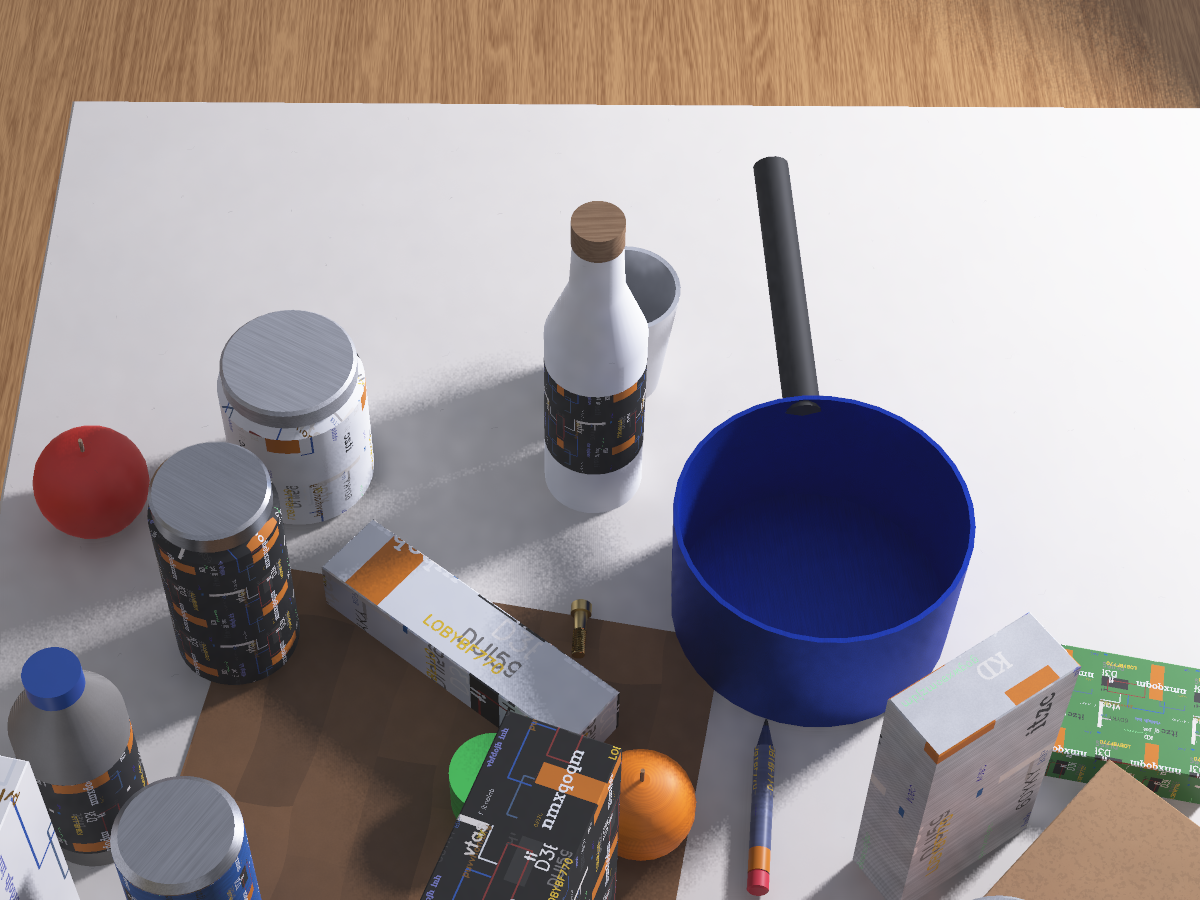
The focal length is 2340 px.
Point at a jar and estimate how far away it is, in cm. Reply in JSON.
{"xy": [224, 562], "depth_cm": 124.5}
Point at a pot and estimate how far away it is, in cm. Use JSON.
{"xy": [814, 531], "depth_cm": 141.6}
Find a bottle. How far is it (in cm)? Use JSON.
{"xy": [595, 371], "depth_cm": 131.8}
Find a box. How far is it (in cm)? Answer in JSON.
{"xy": [963, 759], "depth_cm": 115.8}
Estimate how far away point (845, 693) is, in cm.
130.9
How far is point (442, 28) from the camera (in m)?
2.76
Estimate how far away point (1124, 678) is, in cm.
133.0
